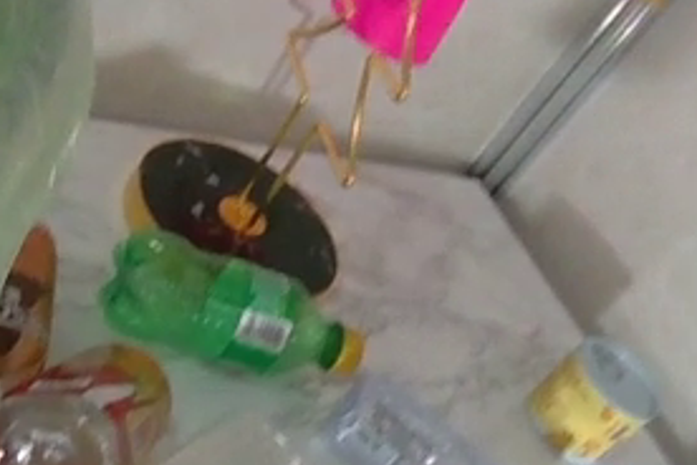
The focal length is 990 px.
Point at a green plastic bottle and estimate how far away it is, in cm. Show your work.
Position in the image: (226, 309)
Edge pixels: (114, 274), (363, 352)
Apparent span = √((363 - 114)² + (352 - 274)²) = 261 px
Real span ≈ 16.0 cm
Distance from the camera = focal length × real span / apparent span = 990 × 16.0 / 261 = 60.7 cm
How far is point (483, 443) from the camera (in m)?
0.685
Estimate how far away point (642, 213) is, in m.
0.900
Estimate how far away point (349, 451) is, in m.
0.580
